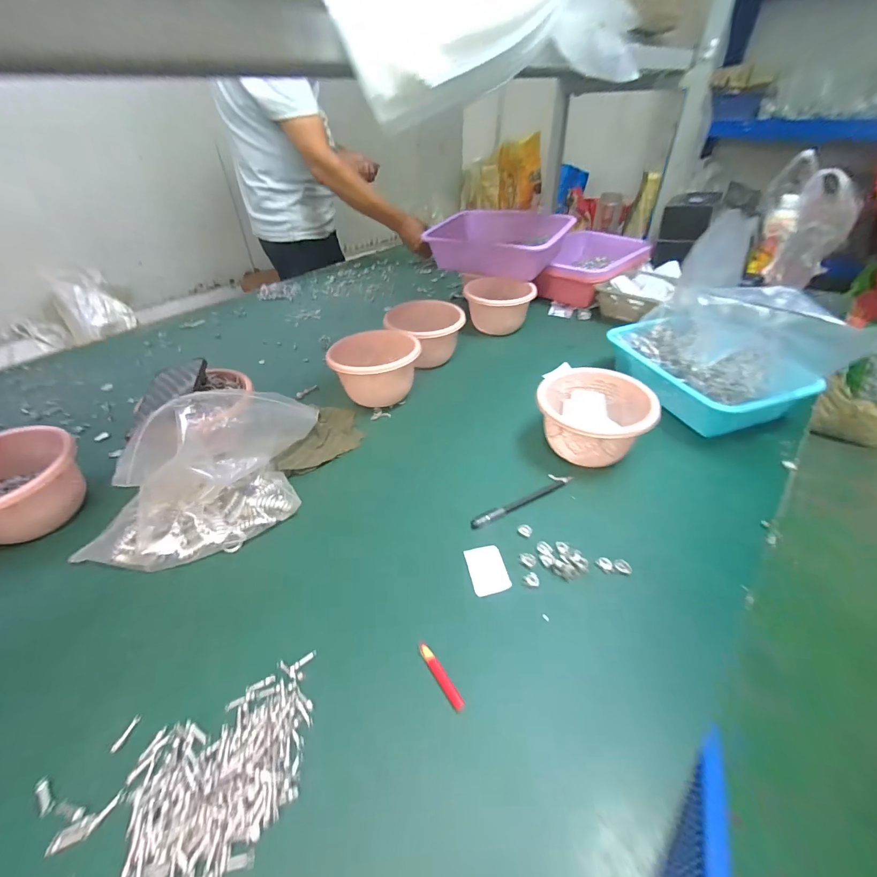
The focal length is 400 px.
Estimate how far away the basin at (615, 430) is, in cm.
55.8
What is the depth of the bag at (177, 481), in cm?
46.6
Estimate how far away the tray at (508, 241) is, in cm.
89.6
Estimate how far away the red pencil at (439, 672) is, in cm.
35.8
